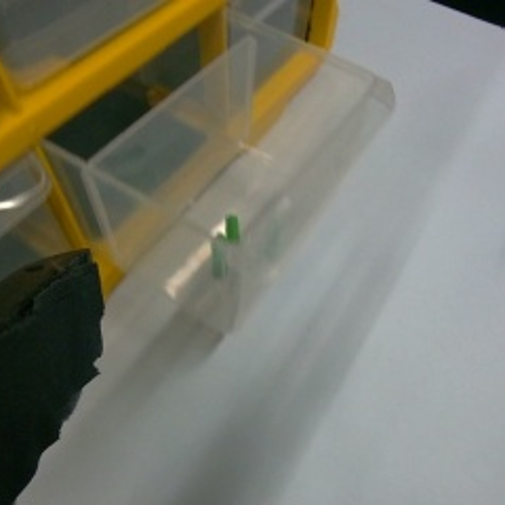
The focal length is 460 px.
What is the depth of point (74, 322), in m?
0.078
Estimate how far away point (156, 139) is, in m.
0.201
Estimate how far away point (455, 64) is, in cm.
39.6
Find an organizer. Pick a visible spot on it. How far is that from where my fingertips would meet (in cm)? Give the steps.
Where the fingertips would meet: at (318, 283), depth ≈ 11.4 cm
Organizer: at (234, 156), depth ≈ 30.1 cm
Forward = object depth − fingertip depth = 30.1 − 11.4 = 18.7 cm
Right of the fingertips ≈ -4.0 cm
Down from the fingertips ≈ -7.1 cm
Distance = √(forward² + right² + down²) = √(18.7² + (-4.0)² + (-7.1)²) = 20.4 cm
